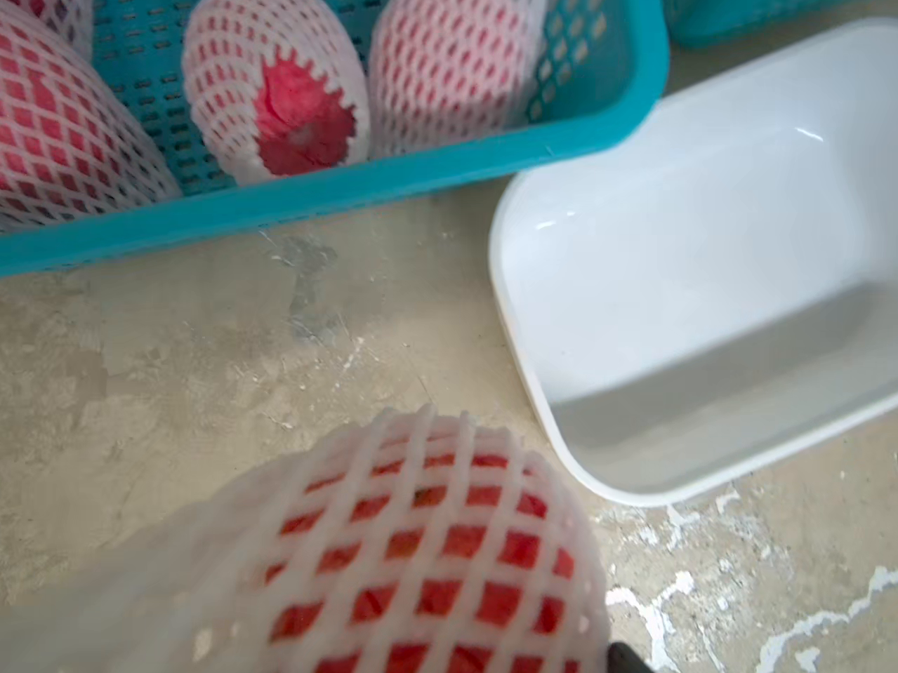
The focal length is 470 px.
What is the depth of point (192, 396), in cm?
27.6
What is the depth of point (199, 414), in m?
0.276
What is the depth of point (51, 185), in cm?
21.0
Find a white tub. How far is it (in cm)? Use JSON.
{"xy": [758, 273], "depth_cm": 28.3}
